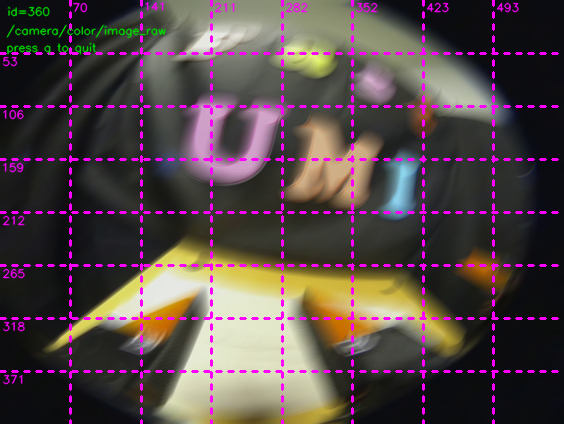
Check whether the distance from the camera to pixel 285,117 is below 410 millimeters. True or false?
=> False
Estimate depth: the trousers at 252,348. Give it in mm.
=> 266 millimeters from the camera.
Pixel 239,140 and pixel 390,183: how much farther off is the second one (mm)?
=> The gap is 131 millimeters.
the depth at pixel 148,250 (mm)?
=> Roughly 623 millimeters from the viewpoint.
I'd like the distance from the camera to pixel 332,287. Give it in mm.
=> Pixel 332,287 sits about 638 millimeters away.
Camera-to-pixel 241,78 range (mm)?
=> Its depth is about 510 millimeters.
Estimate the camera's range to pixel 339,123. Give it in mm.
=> 604 millimeters, roughly.
